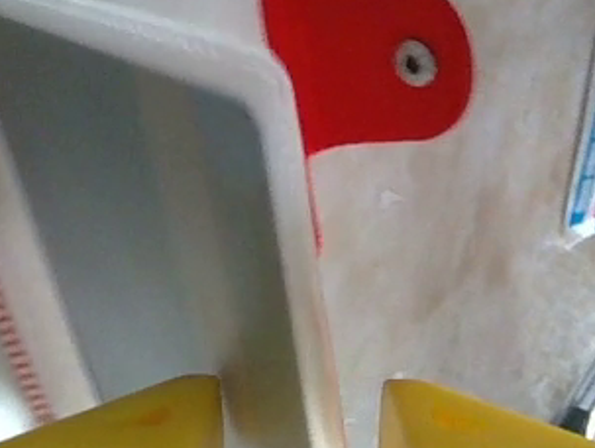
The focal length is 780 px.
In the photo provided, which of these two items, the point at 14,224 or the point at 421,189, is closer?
the point at 14,224

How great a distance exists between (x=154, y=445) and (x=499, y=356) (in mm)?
305

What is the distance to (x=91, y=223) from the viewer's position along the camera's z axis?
9.5 centimetres

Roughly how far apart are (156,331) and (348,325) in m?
0.135

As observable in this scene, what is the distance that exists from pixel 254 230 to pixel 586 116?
0.350 metres

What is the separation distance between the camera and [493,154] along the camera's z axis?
291 millimetres

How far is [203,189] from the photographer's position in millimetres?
73

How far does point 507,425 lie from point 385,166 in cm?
14.7

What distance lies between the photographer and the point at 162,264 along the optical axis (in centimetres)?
8.7

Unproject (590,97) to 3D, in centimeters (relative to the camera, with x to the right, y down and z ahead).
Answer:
(14.6, -6.3, 38.0)

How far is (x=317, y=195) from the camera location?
19.4cm

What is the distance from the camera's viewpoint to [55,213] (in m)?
0.101

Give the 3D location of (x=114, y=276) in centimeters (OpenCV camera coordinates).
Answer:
(-2.3, 0.6, 9.7)

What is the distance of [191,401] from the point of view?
0.278ft

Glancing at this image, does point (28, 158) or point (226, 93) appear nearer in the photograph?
point (226, 93)

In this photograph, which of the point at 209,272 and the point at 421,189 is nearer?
the point at 209,272

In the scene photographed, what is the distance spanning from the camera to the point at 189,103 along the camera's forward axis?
0.067 meters

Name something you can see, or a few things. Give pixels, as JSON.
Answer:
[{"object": "raised clear pocket", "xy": [211, 207]}]
